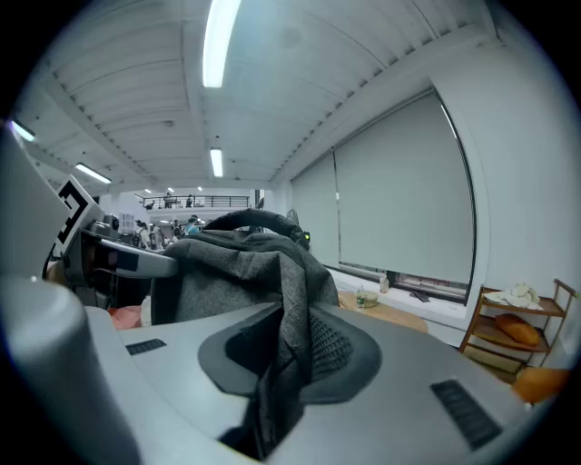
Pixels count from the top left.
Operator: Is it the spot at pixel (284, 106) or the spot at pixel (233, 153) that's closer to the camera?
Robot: The spot at pixel (284, 106), it seems.
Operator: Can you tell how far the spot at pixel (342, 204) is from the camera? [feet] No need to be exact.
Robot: 8 feet.
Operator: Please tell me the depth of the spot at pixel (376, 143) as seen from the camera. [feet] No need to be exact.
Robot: It's 6 feet away.
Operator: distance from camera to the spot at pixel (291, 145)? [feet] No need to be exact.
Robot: Around 10 feet.
